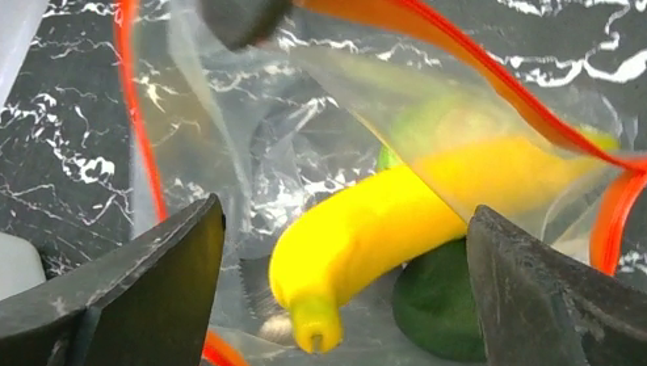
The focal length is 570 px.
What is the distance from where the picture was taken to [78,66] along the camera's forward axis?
0.578m

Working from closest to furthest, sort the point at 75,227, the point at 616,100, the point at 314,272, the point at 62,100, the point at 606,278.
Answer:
1. the point at 606,278
2. the point at 314,272
3. the point at 616,100
4. the point at 75,227
5. the point at 62,100

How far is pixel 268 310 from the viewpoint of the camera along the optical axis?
40.5 centimetres

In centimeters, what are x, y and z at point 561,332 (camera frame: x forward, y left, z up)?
(8.1, -3.4, -2.1)

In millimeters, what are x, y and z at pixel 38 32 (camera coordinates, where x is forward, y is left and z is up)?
(625, 313, 167)

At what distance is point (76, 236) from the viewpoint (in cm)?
51.4

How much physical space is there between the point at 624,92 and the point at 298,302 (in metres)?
0.249

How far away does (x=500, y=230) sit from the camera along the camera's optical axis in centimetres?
12.0

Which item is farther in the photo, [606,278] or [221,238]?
[221,238]

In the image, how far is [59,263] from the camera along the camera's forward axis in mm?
516

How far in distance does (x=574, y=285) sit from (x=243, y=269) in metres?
0.354

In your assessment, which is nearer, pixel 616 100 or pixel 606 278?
pixel 606 278

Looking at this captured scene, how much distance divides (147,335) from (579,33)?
0.340m

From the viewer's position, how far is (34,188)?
559mm

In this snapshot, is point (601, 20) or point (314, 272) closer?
point (314, 272)

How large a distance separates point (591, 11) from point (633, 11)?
25 mm

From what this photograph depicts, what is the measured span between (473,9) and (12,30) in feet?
1.671

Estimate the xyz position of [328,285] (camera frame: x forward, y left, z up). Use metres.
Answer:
(0.204, -0.002, -0.036)

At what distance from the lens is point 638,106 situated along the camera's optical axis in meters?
0.324

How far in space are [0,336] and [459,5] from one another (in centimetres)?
38.3

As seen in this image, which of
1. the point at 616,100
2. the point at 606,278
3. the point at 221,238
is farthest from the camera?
the point at 616,100

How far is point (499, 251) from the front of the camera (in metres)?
0.113

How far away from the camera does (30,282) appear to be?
0.482 meters
